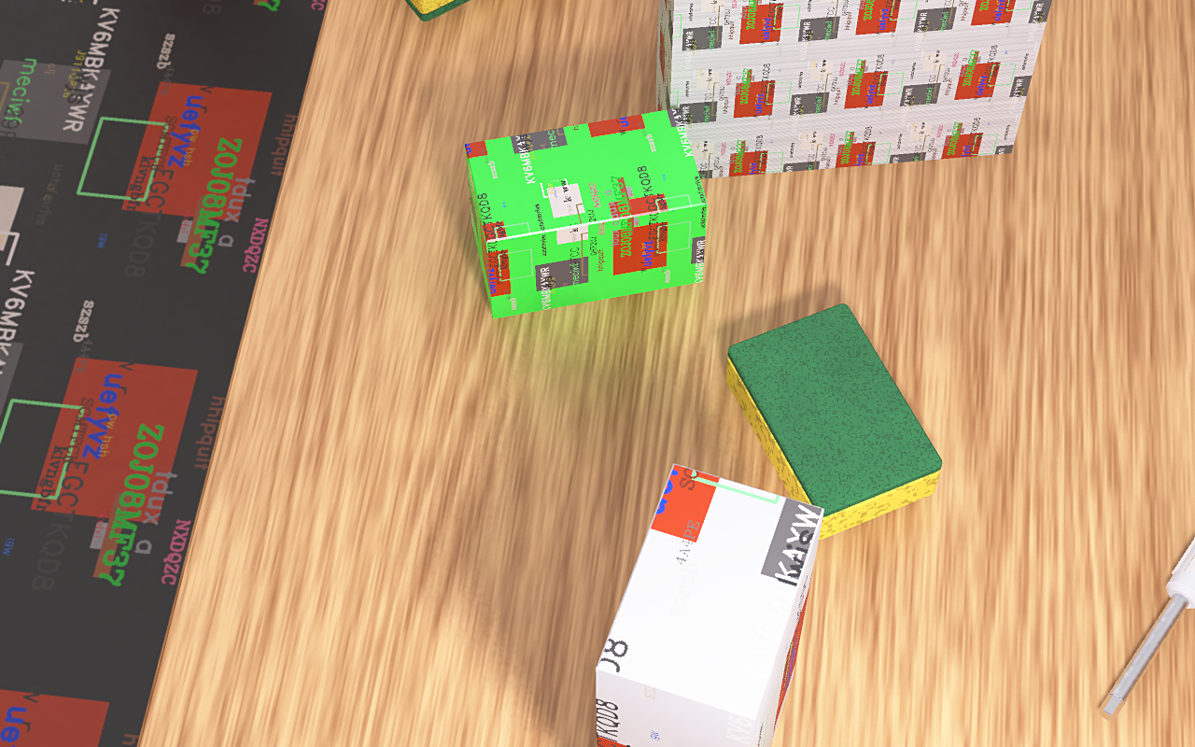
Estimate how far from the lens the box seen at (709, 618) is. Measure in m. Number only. 0.838
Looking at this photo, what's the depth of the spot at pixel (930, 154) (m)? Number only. 1.172
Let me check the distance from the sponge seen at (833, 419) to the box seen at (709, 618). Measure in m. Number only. 0.239
